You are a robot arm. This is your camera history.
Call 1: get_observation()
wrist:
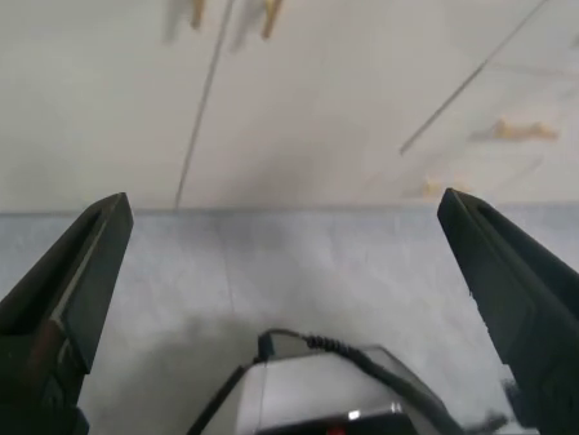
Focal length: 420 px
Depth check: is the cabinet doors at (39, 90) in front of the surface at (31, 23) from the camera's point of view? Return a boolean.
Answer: false
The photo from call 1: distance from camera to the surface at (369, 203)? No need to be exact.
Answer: 40 inches
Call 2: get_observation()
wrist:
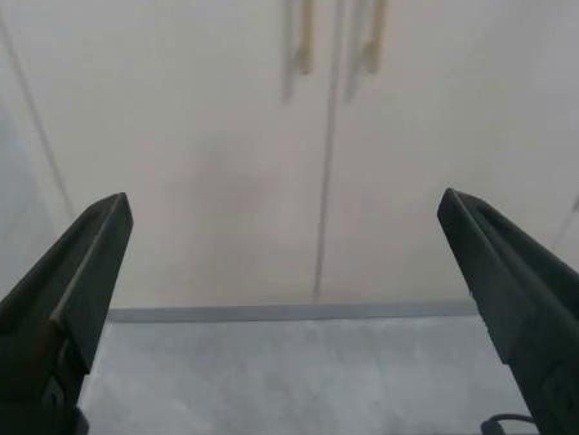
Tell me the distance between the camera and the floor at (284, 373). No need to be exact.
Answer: 32 inches
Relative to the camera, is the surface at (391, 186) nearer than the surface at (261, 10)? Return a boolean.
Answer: false
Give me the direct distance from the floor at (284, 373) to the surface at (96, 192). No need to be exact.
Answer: 19 inches
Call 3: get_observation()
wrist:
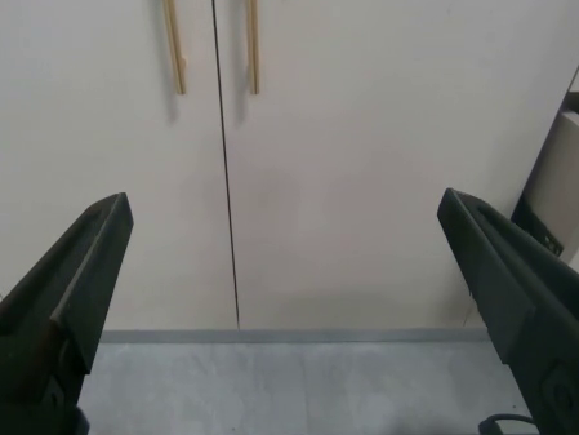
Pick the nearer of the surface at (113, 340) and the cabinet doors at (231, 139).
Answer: the cabinet doors at (231, 139)
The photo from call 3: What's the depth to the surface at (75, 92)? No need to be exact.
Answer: 19 inches
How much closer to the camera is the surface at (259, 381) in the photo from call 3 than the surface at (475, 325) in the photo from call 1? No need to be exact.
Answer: 13 inches
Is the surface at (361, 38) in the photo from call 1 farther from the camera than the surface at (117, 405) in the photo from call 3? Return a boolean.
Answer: false
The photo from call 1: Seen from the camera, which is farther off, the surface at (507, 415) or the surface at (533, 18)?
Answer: the surface at (507, 415)
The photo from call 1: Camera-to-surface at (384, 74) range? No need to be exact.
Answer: 25 inches
